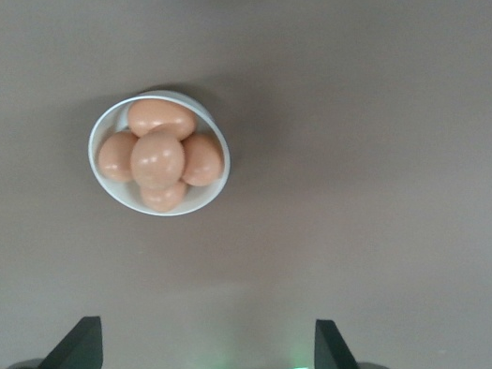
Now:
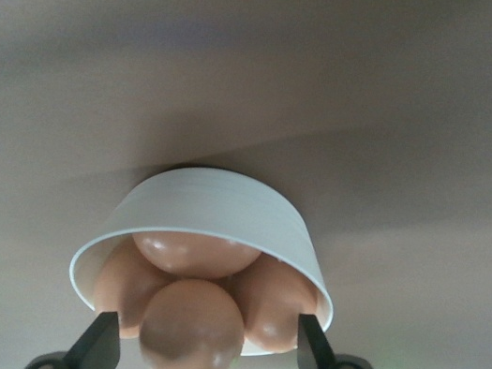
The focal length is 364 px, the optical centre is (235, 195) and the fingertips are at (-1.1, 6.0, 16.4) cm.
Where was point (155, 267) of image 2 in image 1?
[134, 135]
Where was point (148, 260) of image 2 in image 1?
[130, 132]
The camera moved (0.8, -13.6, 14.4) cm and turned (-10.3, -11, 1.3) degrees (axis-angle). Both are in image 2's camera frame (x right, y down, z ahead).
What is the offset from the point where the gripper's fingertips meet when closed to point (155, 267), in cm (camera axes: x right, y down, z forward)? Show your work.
Match in image 1: (134, 135)
Lens distortion: small
With the camera's turn undone = (134, 135) rotated by (10.3, 11, -1.3) degrees = (201, 70)
Shift in y = 70 - 267 = -197 px
Pixels from centre = 70 - 195 = -125 px
Depth = (focal length * move down - pixels from centre * move ahead) / shift = (364 * (-13.6) - (-125) * 14.4) / (-197) = (-4950.4 - (-1800)) / (-197) = -3150.4 / (-197) = 16.0 cm
Right of the camera = (x - centre x) * depth / focal length = (155 - 235) * 16.0 / 364 = -3.5 cm
Down from the camera = (y - centre y) * depth / focal length = (267 - 195) * 16.0 / 364 = 3.2 cm
From the fingertips = (right, down, depth) - fingertips = (-3.5, 3.2, 16.0) - (-1.1, 6.0, 16.4) = (-2.4, -2.8, -0.4) cm
Between the fingers? no
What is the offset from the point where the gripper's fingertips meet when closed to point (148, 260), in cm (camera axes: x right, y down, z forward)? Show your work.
Match in image 1: (130, 132)
Lens distortion: small
With the camera's turn undone = (130, 132) rotated by (10.3, 11, -1.3) degrees = (197, 67)
Shift in y = 67 - 260 = -193 px
Pixels from centre = 67 - 195 = -128 px
Depth = (focal length * move down - pixels from centre * move ahead) / shift = (364 * (-13.6) - (-128) * 14.4) / (-193) = (-4950.4 - (-1843.2)) / (-193) = -3107.2 / (-193) = 16.1 cm
Right of the camera = (x - centre x) * depth / focal length = (148 - 235) * 16.1 / 364 = -3.8 cm
Down from the camera = (y - centre y) * depth / focal length = (260 - 195) * 16.1 / 364 = 2.9 cm
From the fingertips = (right, down, depth) - fingertips = (-3.8, 2.9, 16.1) - (-1.1, 6.0, 16.4) = (-2.7, -3.1, -0.3) cm
Between the fingers? no
